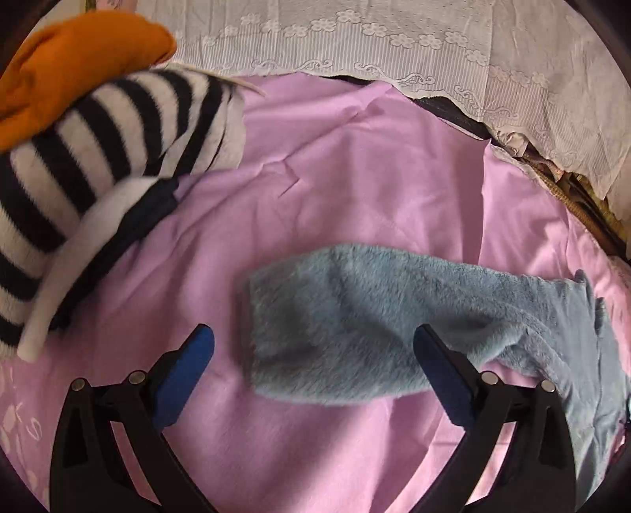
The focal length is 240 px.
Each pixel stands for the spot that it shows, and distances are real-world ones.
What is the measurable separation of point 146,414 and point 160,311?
0.102 m

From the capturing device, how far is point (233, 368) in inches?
4.87

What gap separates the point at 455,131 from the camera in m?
0.363

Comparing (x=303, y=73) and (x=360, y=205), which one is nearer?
(x=360, y=205)

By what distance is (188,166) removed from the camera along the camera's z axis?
16.1cm

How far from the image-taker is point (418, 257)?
175mm

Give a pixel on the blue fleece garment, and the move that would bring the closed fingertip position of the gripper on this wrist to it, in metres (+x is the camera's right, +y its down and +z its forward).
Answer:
(355, 336), offset (0.023, 0.006, -0.007)

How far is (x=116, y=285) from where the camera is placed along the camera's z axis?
13.3 cm

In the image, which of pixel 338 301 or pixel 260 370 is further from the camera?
pixel 338 301

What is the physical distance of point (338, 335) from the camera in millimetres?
123

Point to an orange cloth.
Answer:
[79,59]

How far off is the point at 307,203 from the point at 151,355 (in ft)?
0.551

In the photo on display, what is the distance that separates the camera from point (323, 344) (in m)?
0.119

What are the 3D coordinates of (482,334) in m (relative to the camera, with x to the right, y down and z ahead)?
(0.115, 0.051, 0.130)

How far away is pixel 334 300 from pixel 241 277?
2.55 inches

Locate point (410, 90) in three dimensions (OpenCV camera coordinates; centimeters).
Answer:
(20.9, -36.2, 39.8)

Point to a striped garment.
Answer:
(99, 158)

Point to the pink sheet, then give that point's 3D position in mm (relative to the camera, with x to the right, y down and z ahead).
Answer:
[335,178], at (22, -80, 230)

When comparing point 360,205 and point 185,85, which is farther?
point 360,205

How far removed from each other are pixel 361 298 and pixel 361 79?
48.6 centimetres

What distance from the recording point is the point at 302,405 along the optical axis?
0.384 ft
